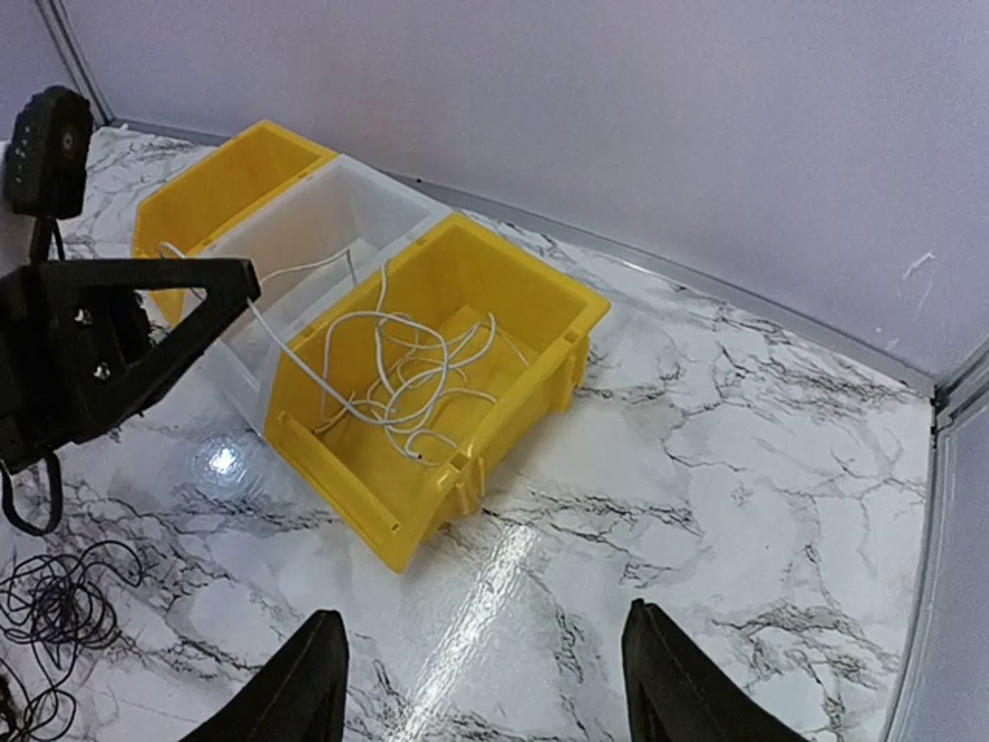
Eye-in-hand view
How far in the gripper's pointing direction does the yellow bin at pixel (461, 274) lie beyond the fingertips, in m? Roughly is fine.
0.29m
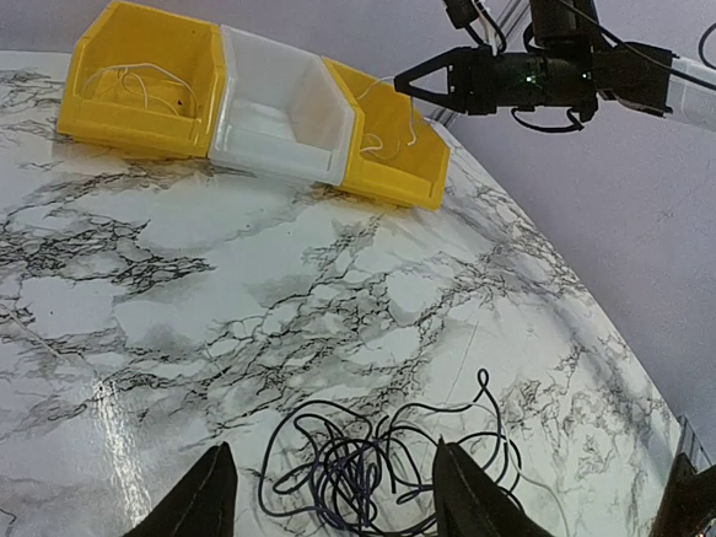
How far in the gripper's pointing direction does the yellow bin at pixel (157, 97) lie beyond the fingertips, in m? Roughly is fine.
0.34m
